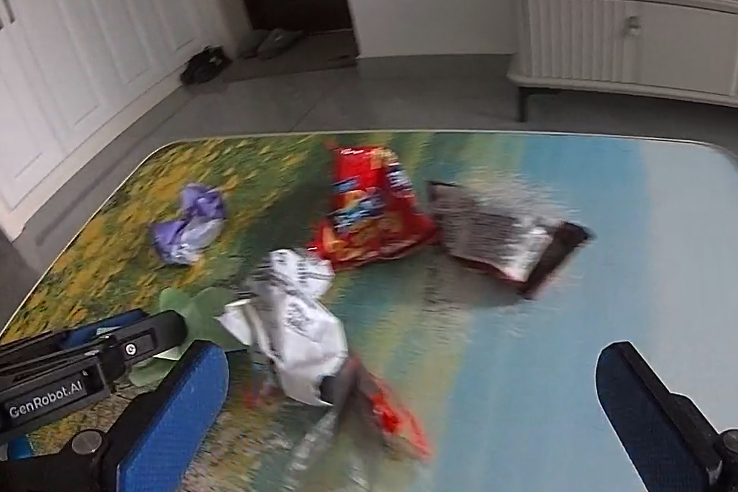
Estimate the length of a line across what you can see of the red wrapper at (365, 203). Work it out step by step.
Real size ≈ 6.8 cm
Edges: (354, 148), (377, 259)
Apparent size = √((377 - 354)² + (259 - 148)²) = 113 px
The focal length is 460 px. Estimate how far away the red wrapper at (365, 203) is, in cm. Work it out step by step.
Distance from the camera = focal length × real size / apparent size = 460 × 6.8 / 113 = 27.7 cm
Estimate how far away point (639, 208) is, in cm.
27.2
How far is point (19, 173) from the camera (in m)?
1.34
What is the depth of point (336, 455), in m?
0.19
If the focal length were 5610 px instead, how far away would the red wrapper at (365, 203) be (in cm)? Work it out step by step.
Distance from the camera = focal length × real size / apparent size = 5610 × 6.8 / 113 = 337.6 cm
